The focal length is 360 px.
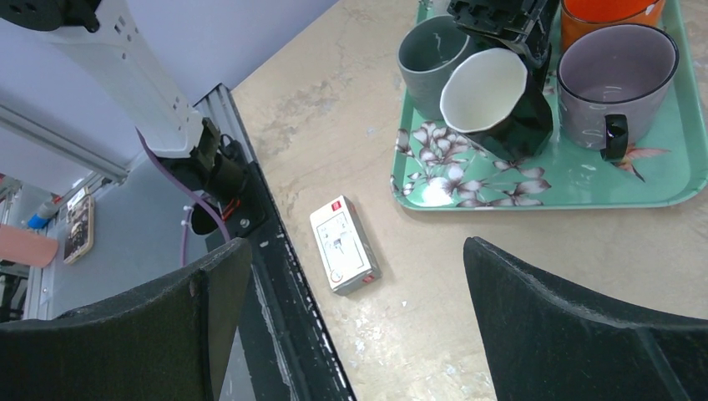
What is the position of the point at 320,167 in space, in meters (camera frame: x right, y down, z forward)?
(-0.061, -0.059, 0.546)

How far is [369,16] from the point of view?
64.5 cm

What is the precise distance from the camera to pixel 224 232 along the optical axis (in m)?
0.56

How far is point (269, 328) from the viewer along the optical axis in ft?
1.50

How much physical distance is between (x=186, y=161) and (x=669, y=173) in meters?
0.54

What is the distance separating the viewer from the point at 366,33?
62.9 cm

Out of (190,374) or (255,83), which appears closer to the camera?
(190,374)

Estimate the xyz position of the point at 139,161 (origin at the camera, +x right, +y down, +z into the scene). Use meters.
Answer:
(-0.483, -0.098, 0.783)

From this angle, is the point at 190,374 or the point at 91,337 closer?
the point at 91,337

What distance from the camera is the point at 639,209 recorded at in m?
0.34

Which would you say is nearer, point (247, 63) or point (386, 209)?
point (386, 209)

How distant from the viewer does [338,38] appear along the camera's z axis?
0.66 metres

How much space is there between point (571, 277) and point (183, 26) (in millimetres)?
730

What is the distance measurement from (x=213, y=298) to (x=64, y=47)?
35.1cm

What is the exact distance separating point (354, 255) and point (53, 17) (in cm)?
33.6

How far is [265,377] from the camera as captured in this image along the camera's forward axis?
1.421ft

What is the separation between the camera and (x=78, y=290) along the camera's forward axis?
685 millimetres

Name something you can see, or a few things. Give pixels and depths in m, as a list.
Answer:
- green floral tray [584, 179]: 0.368 m
- grey mug [426, 54]: 0.475 m
- purple mug [614, 70]: 0.350 m
- black mug [525, 125]: 0.329 m
- beige tabletop [402, 335]: 0.390 m
